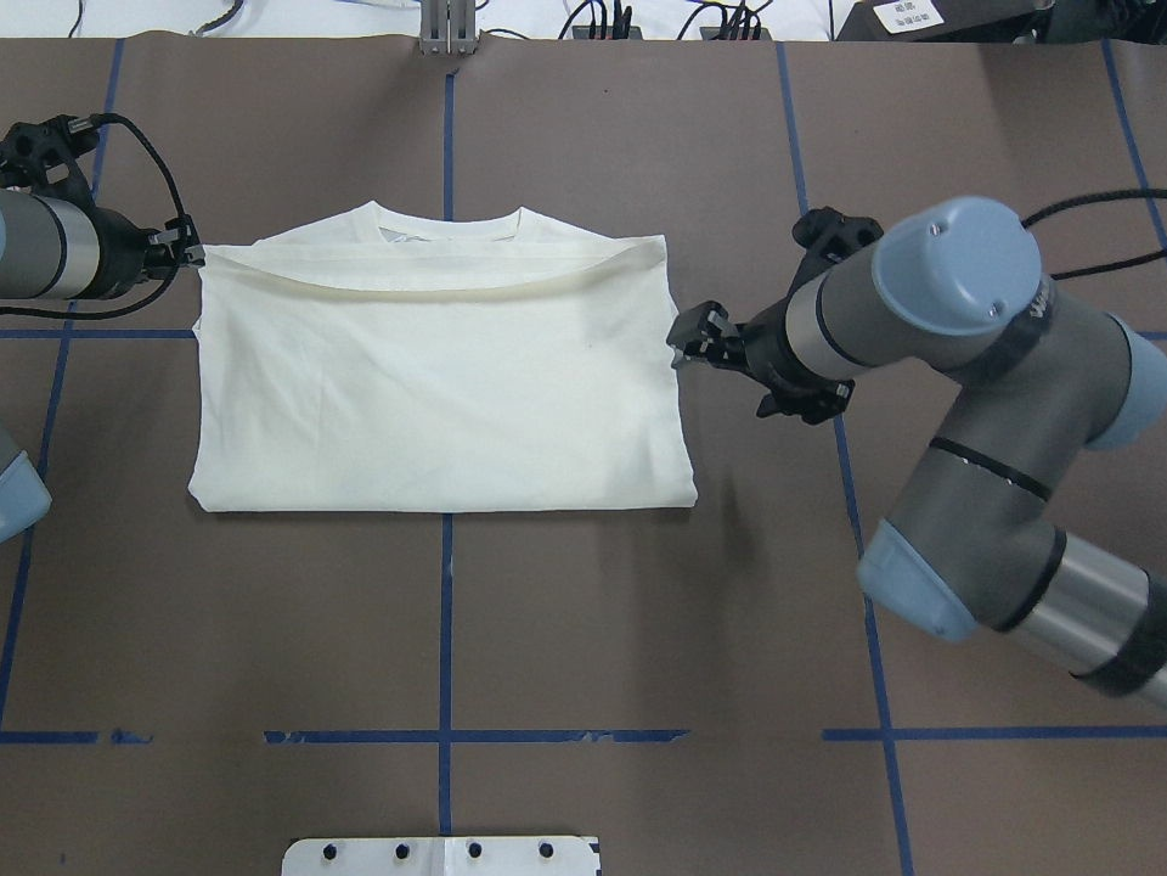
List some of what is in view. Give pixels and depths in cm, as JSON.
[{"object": "aluminium frame post", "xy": [447, 27], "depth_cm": 99.1}]
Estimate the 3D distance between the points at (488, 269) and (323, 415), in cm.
24.0
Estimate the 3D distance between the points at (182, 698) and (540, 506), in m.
0.372
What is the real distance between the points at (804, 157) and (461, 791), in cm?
78.2
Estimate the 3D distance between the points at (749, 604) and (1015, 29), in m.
0.886
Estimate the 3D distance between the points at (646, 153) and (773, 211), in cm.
15.9
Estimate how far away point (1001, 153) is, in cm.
98.7
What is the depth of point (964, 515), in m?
0.517
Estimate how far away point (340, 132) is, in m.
0.988
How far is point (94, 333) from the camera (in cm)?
89.4
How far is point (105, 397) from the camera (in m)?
0.867
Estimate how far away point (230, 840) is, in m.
0.727
